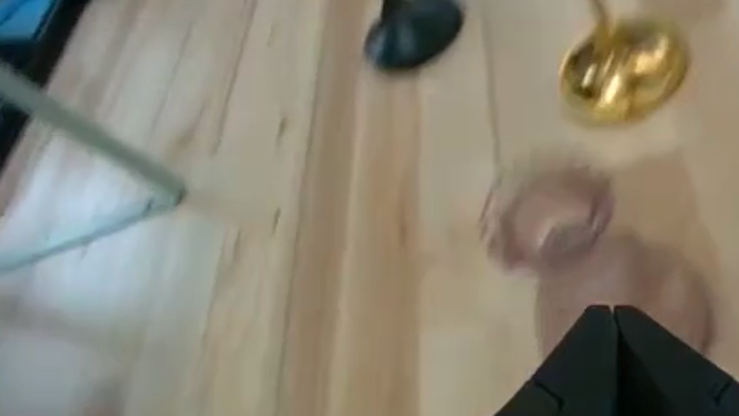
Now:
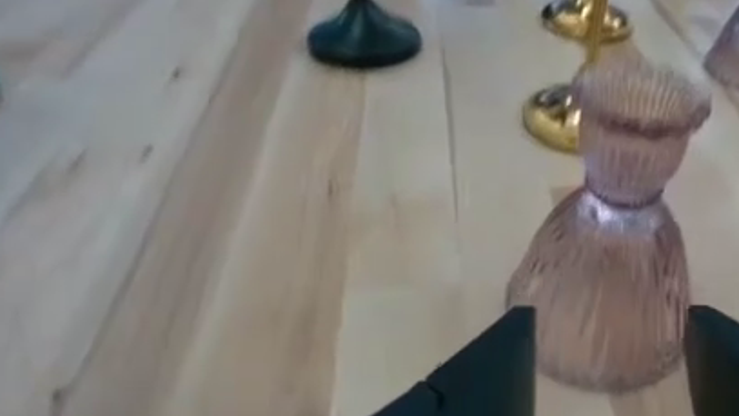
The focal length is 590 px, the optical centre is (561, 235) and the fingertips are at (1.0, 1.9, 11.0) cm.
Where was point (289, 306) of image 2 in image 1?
[384, 366]
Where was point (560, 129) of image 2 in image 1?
[591, 105]
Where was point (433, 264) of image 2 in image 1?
[485, 298]
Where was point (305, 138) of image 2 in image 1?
[379, 174]
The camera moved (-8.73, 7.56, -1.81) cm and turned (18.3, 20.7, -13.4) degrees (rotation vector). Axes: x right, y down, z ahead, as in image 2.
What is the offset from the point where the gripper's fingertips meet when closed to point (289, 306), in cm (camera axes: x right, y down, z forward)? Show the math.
Same point in image 1: (384, 366)
Lens distortion: small
With the camera's turn undone = (384, 366) rotated by (-18.3, -20.7, 13.4) degrees = (-7, 551)
Shift in x = -7 - 289 = -296 px
Pixels from centre = -7 - 561 = -568 px
Depth = (focal length * move right - pixels from centre * move ahead) / shift = (590 * (-8.73) - (-568) * (-1.81)) / (-296) = (-5150.7 - 1028.08) / (-296) = -6178.78 / (-296) = 20.9 cm
Right of the camera = (x - centre x) * depth / focal length = (289 - 561) * 20.9 / 590 = -9.6 cm
Down from the camera = (y - centre y) * depth / focal length = (306 - 235) * 20.9 / 590 = 2.5 cm
Offset = (right, down, depth) - fingertips = (-9.6, 2.5, 20.9) - (1.0, 1.9, 11.0) = (-10.6, 0.6, 9.9) cm
Would closing now pinch that exact spot? no
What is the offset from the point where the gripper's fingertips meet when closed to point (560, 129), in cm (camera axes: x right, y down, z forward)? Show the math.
Same point in image 1: (591, 105)
Lens distortion: small
With the camera's turn undone = (591, 105) rotated by (-18.3, -20.7, 13.4) degrees = (381, 280)
Shift in x = 381 - 560 = -179 px
Pixels from centre = 381 - 561 = -180 px
Depth = (focal length * move right - pixels from centre * move ahead) / shift = (590 * (-8.73) - (-180) * (-1.81)) / (-179) = (-5150.7 - 325.8) / (-179) = -5476.5 / (-179) = 30.6 cm
Right of the camera = (x - centre x) * depth / focal length = (560 - 561) * 30.6 / 590 = -0.1 cm
Down from the camera = (y - centre y) * depth / focal length = (129 - 235) * 30.6 / 590 = -5.5 cm
Offset = (right, down, depth) - fingertips = (-0.1, -5.5, 30.6) - (1.0, 1.9, 11.0) = (-1.1, -7.4, 19.6) cm
Would closing now pinch that exact spot? no
